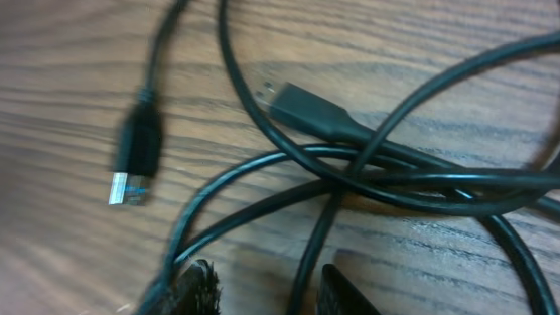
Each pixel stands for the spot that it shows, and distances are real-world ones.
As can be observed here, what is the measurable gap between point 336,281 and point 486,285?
57mm

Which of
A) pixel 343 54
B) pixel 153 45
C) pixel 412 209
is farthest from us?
pixel 153 45

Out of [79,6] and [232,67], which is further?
[79,6]

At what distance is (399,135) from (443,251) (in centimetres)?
4.2

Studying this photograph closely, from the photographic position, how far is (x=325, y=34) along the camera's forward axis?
13.3cm

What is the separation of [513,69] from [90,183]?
6.82 inches

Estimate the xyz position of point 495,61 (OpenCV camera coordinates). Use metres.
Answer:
(0.076, -0.034, 0.116)

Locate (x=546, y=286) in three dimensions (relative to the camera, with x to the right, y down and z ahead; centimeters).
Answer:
(7.9, 3.8, 9.8)

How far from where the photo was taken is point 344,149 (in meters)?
0.12

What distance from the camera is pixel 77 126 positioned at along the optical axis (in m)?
0.15

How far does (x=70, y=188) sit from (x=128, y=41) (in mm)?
74

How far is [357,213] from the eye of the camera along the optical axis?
0.12 m

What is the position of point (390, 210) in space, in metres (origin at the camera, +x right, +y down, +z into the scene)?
(0.038, 0.019, 0.114)

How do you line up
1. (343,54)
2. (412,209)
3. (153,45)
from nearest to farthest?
(412,209) < (343,54) < (153,45)

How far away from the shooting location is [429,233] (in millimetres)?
110

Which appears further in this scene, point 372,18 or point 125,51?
point 125,51

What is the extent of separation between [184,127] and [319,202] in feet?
0.21

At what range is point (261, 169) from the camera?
0.13m

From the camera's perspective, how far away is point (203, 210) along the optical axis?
5.06 inches

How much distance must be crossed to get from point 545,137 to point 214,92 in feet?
0.40

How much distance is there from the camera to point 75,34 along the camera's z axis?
164 mm

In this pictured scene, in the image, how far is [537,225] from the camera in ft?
0.34

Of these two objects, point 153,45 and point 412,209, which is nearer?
point 412,209
